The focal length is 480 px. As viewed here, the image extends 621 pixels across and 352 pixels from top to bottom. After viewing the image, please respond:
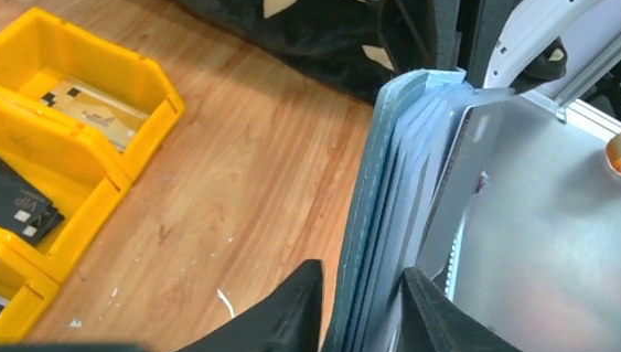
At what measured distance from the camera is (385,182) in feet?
0.347

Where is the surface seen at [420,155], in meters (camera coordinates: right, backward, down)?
(0.026, -0.111, -0.005)

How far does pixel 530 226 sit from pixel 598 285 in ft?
0.430

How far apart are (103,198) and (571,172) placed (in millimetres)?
693

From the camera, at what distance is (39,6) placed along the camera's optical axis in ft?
1.957

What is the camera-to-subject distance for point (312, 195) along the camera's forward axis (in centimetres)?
58.2

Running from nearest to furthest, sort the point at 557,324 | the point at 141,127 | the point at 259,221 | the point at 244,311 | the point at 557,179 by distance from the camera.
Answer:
the point at 244,311
the point at 141,127
the point at 259,221
the point at 557,324
the point at 557,179

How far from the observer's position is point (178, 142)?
1.845ft

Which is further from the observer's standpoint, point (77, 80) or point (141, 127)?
point (77, 80)

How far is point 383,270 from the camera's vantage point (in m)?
0.114

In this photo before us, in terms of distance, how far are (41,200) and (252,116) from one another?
24.8 cm

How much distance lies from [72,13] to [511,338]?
0.677 m

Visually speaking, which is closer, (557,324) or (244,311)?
(244,311)

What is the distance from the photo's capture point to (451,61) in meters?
0.172

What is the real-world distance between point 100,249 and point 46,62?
226 millimetres

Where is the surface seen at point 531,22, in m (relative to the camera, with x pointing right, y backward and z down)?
(0.236, -0.487, -0.164)

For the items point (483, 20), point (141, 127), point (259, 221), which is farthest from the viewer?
point (259, 221)

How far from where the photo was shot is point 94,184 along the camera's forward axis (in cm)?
49.4

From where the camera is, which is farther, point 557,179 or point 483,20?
point 557,179

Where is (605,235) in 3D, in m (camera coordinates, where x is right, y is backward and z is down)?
(0.465, -0.708, 0.094)

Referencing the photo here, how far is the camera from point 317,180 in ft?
1.954

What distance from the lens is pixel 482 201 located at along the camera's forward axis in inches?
26.04

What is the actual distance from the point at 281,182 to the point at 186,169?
0.358 ft
